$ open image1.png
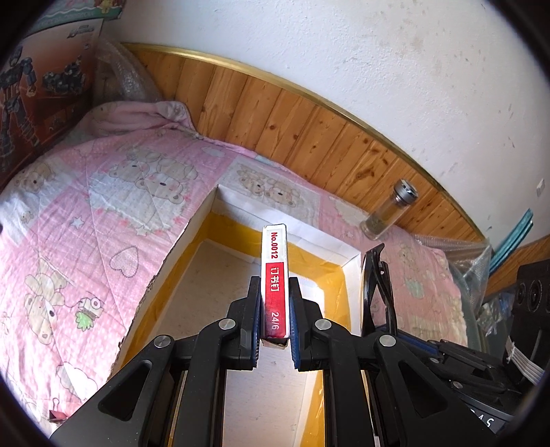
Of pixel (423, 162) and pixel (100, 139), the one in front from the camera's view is pixel (100, 139).
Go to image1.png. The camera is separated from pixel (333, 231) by 50.1 cm.
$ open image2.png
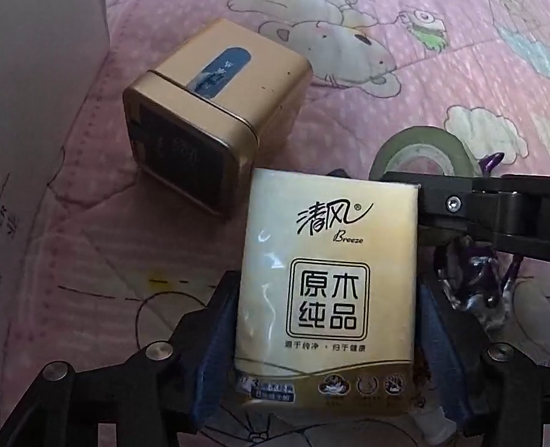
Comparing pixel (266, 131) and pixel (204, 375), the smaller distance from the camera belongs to pixel (204, 375).
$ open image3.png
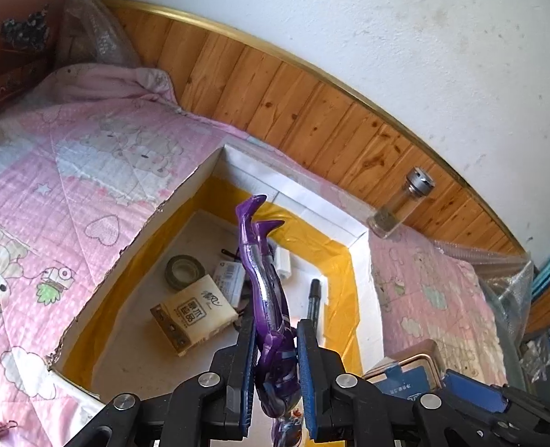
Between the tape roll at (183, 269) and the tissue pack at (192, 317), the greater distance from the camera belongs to the tape roll.
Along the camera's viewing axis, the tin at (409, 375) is 11.9 cm out.
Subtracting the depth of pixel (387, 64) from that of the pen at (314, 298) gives -14.1 cm.
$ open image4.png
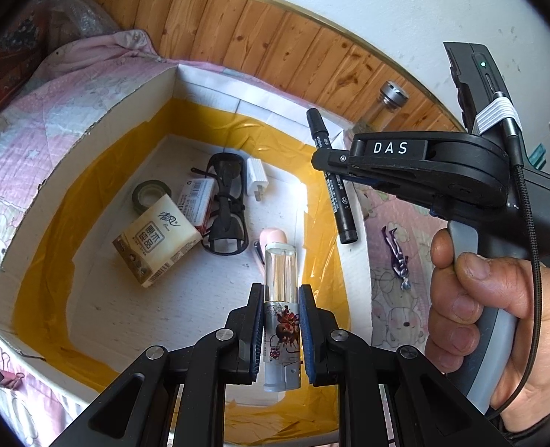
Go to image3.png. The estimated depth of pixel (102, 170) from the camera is 36.9 cm.
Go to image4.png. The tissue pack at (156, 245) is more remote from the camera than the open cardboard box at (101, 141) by 4.9 cm.
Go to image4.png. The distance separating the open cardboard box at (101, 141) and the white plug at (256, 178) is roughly 18.6 cm.
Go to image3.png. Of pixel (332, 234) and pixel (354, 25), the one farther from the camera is pixel (354, 25).
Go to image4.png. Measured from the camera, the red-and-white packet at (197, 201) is 23.9 cm away.
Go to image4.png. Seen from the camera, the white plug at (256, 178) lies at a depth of 28.2 cm.
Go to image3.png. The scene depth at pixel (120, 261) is 16.6 cm.
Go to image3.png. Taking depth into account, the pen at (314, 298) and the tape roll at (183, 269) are 18.3 cm apart.
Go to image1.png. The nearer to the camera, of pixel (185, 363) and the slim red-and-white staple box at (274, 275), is pixel (185, 363).
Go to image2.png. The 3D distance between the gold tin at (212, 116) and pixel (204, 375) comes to 7.0 cm.
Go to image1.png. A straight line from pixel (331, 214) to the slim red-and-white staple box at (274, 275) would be 46.5 cm long.
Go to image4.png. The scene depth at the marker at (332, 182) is 17.3 cm.
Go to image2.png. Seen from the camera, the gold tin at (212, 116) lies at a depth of 10.4 cm.
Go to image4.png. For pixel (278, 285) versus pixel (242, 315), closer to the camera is pixel (242, 315).
